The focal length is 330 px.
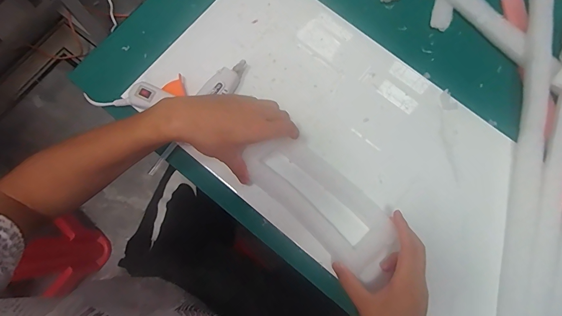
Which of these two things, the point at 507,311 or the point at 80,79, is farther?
the point at 80,79

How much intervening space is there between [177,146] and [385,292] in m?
0.314

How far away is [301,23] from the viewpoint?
0.496 metres

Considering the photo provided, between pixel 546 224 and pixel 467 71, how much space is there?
0.232 metres

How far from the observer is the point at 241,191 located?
1.459ft

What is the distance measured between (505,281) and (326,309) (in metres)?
0.266

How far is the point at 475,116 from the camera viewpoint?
0.467 meters

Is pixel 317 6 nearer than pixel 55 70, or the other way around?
pixel 317 6

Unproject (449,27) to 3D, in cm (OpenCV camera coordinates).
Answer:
(25.5, -19.8, 50.6)

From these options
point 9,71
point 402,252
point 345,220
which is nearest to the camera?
point 402,252

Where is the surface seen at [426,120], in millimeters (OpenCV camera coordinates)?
(204, -52, 467)

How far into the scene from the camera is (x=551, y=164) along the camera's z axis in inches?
16.90

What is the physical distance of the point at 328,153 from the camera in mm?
458

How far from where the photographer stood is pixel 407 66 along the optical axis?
485 millimetres

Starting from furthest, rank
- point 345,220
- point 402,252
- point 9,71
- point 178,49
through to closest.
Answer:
point 9,71 > point 178,49 > point 345,220 > point 402,252

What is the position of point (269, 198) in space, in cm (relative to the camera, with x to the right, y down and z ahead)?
(-1.5, 5.5, 45.0)

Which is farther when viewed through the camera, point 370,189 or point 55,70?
point 55,70

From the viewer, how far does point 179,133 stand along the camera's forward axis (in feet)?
1.115

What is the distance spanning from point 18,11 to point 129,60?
1.339m

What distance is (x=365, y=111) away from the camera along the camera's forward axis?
1.550ft

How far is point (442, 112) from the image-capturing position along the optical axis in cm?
47.1

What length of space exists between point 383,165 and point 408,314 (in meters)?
0.185

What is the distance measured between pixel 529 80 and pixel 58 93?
1.535 meters
